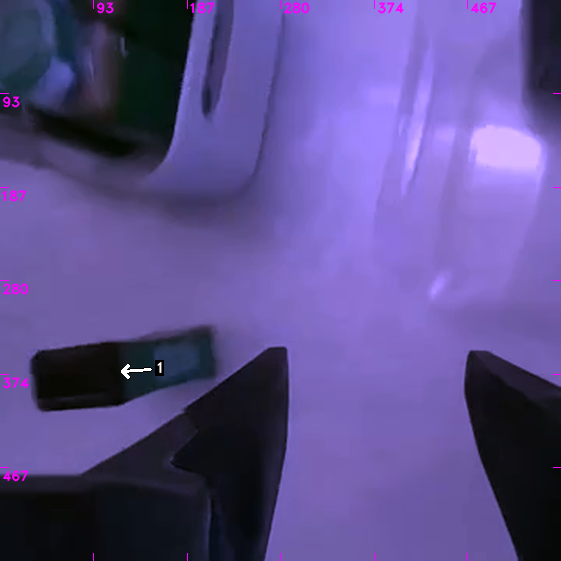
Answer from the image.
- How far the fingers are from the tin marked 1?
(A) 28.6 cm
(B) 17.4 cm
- B
